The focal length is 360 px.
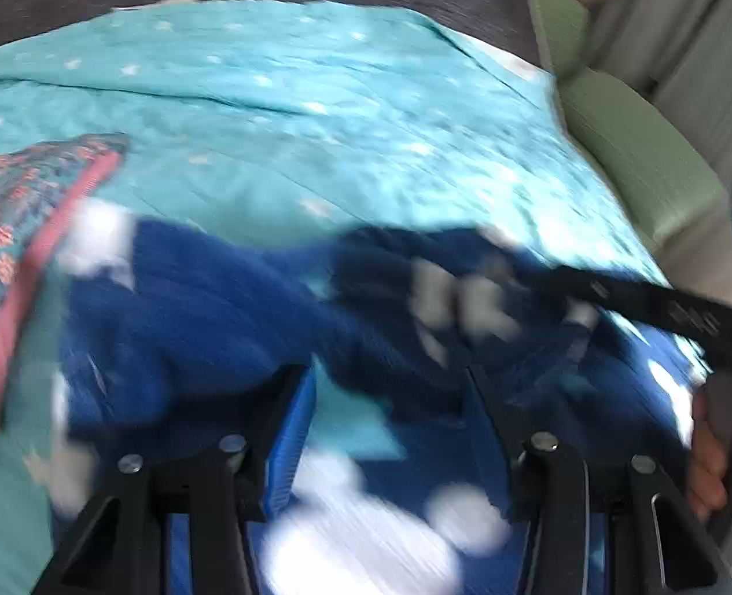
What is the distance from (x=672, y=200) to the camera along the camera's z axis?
0.611 meters

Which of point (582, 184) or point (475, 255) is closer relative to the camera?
point (475, 255)

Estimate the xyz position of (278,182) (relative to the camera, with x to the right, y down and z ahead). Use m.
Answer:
(-0.070, -0.091, 0.267)

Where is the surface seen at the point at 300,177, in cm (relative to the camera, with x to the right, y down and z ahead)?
(-5.5, -9.7, 27.6)

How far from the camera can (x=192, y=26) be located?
367mm

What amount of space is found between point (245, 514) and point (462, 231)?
7.74 inches

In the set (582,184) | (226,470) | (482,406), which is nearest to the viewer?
(226,470)

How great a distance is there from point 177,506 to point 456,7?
2.890 ft

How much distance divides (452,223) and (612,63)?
116.1 cm

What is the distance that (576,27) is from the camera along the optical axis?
75.3 cm

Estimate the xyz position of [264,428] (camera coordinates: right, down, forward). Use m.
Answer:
(-0.026, 0.033, 0.084)

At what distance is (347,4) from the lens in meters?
0.488

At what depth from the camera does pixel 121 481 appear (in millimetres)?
59

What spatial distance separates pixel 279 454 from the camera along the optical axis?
77mm

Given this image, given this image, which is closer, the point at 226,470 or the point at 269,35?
the point at 226,470

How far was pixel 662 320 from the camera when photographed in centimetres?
15.2

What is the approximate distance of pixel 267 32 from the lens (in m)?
0.411

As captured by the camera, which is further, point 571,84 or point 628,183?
point 571,84

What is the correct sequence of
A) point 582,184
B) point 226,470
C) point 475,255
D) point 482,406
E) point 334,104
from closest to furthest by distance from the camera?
point 226,470
point 482,406
point 475,255
point 334,104
point 582,184

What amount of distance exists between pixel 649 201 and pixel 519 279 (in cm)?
78.6

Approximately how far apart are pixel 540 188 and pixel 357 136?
23.7 centimetres

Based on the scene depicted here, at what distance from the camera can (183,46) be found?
1.190 feet

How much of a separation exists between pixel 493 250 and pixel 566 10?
1.127 meters
